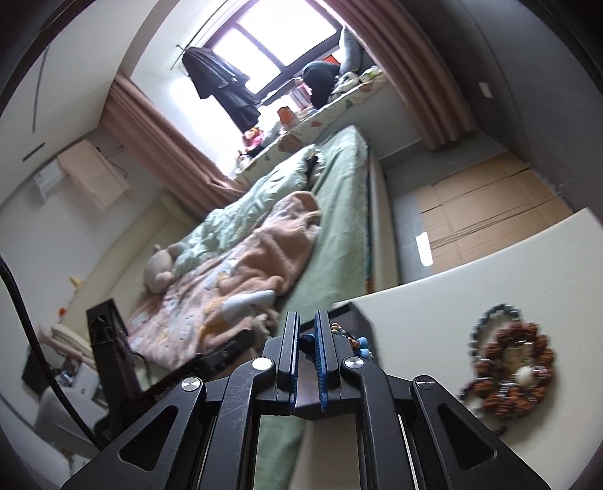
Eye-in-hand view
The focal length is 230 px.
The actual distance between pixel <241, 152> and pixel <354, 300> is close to 2280 millimeters.
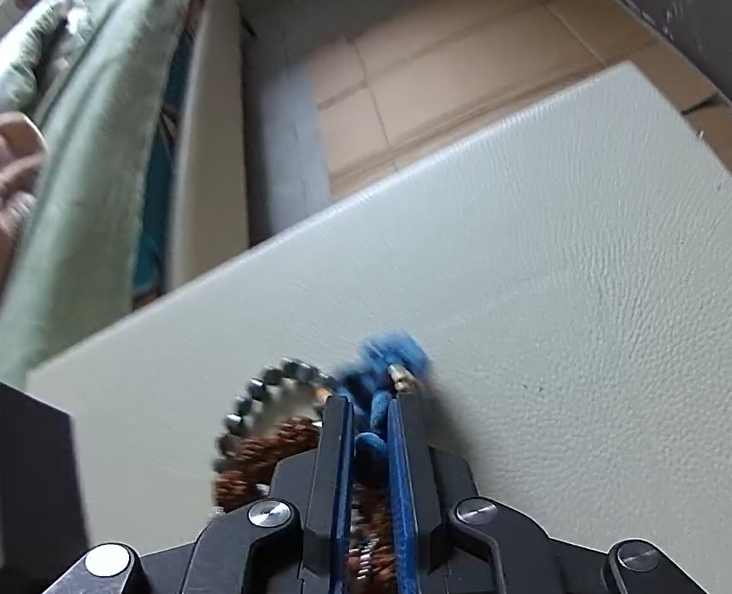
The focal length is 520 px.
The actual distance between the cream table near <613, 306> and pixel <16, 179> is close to 599 millimeters.
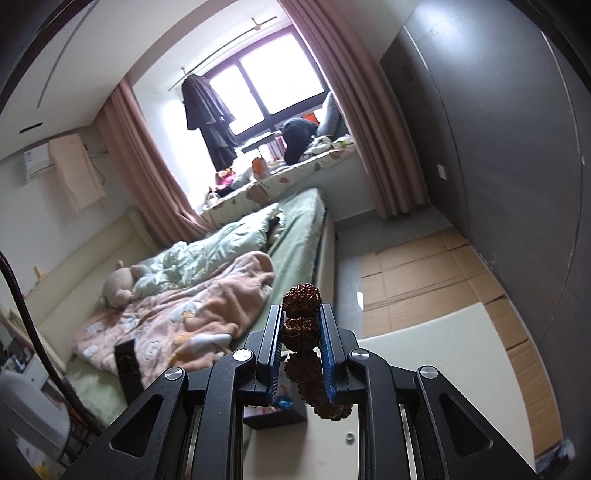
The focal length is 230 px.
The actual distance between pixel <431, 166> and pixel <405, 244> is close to 553 millimeters.
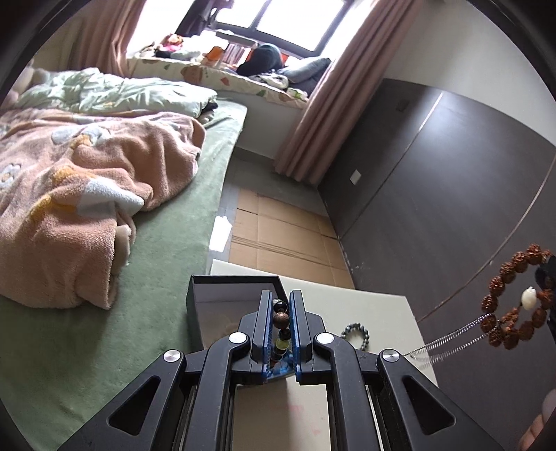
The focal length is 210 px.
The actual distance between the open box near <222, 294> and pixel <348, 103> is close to 1583 millimeters.
